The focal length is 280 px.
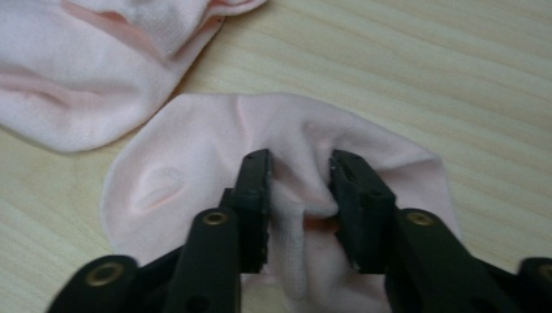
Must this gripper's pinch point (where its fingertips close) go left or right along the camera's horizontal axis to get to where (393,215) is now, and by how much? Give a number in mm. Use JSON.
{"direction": "right", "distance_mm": 21}

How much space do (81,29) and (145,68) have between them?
0.03 metres

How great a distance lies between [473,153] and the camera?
4.55 inches

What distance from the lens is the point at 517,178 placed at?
0.11 meters

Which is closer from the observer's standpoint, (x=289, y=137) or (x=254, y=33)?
(x=289, y=137)

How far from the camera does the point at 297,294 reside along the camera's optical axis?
0.275 ft

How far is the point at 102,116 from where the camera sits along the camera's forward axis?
12.3 cm

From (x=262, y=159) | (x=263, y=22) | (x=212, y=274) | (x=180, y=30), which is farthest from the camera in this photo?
(x=263, y=22)

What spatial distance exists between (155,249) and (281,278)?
4.1cm

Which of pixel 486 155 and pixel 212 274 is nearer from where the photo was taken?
pixel 212 274

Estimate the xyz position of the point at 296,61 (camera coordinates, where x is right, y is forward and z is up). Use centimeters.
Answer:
(0.9, 12.7, 4.2)

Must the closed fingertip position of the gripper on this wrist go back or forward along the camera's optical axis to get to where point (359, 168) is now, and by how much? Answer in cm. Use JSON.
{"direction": "back", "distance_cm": 2.8}

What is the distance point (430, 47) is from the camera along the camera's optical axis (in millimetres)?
127

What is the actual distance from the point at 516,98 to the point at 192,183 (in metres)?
0.14

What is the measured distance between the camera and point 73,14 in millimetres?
108

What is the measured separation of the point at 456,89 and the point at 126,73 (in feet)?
0.45

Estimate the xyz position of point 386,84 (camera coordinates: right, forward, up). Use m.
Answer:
(0.048, 0.124, 0.032)

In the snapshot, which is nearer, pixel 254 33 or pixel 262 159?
pixel 262 159

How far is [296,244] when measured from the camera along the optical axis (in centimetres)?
8.4

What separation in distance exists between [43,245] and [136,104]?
67 millimetres

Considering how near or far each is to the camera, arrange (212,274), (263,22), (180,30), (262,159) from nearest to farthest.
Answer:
(212,274)
(262,159)
(180,30)
(263,22)

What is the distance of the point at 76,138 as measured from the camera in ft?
0.39

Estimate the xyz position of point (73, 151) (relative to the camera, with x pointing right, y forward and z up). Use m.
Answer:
(-0.087, 0.121, 0.002)

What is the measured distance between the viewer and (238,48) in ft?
0.42

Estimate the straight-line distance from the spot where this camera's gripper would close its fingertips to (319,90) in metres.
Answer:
0.04

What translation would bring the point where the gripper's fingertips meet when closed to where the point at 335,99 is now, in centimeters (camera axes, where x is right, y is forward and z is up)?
(1.7, 1.0, 3.1)

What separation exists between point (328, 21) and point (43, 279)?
16.1 centimetres
